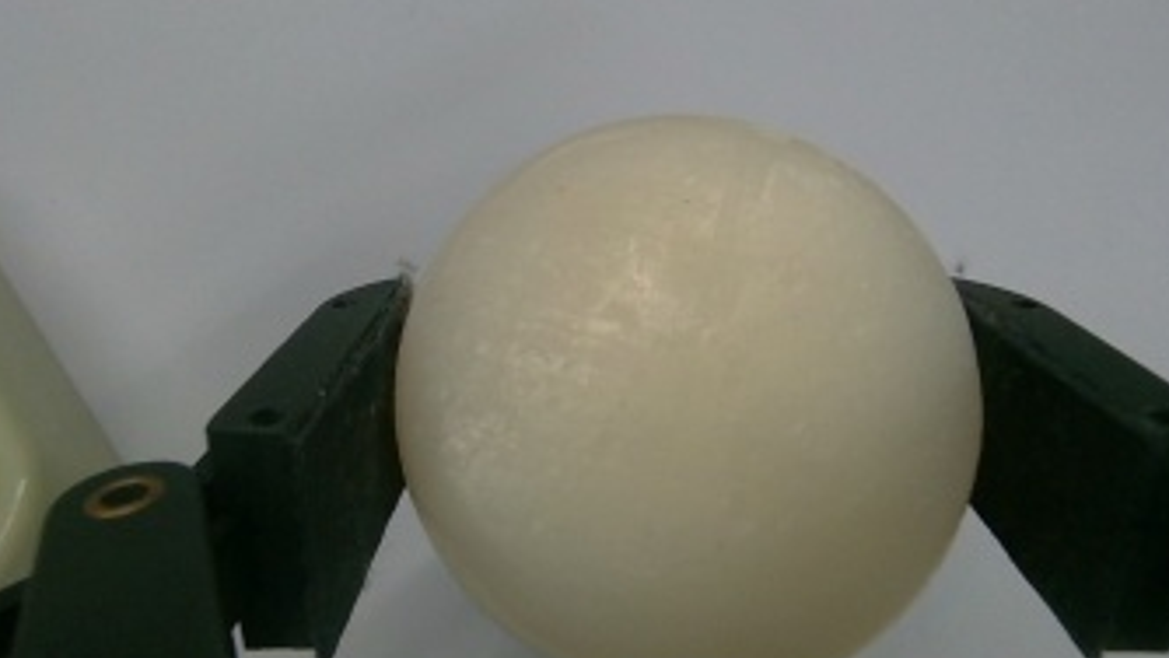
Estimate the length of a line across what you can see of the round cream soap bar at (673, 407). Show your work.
True size ~ 6.1 cm
Edges: (400, 407), (978, 407)
Size in pixels = 978 - 400 = 578 px
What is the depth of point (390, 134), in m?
0.205
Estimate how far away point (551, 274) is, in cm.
7.7
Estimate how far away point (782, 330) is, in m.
0.073
